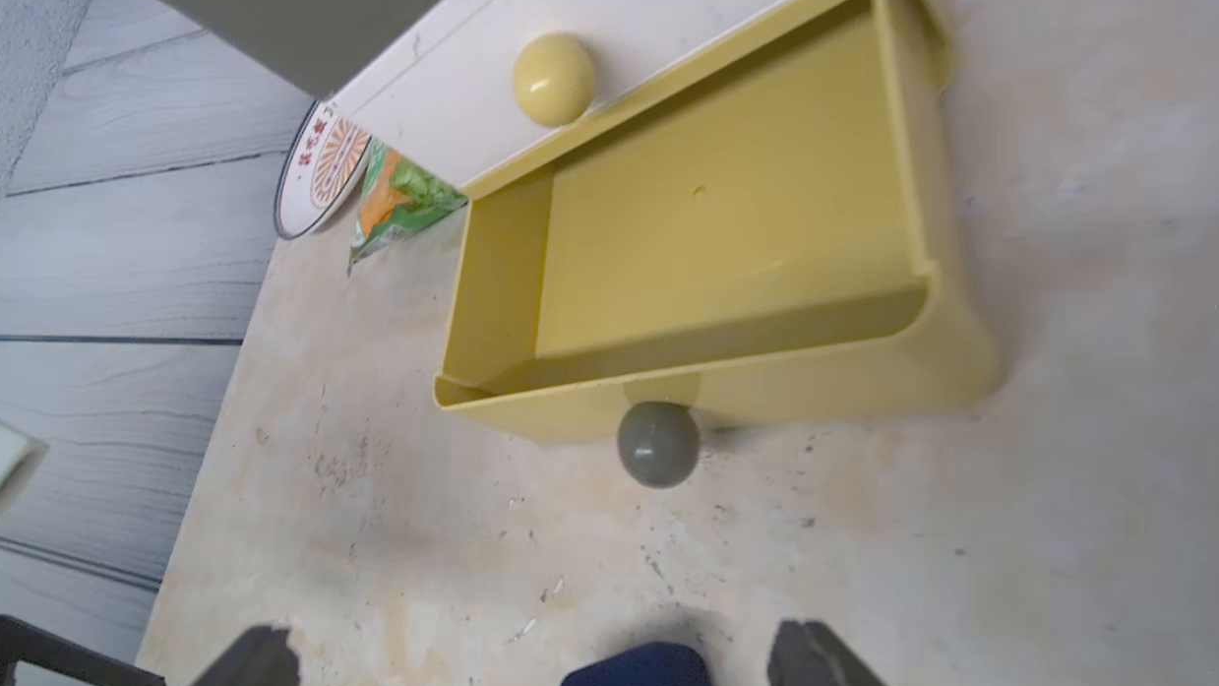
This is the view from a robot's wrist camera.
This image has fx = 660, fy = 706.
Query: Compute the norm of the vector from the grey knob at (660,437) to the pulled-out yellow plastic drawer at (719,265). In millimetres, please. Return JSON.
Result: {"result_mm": 82}
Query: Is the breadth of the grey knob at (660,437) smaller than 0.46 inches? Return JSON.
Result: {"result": false}
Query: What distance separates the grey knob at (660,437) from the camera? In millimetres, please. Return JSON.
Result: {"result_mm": 221}
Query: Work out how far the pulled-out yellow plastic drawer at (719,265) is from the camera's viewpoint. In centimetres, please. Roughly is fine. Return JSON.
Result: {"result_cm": 27}
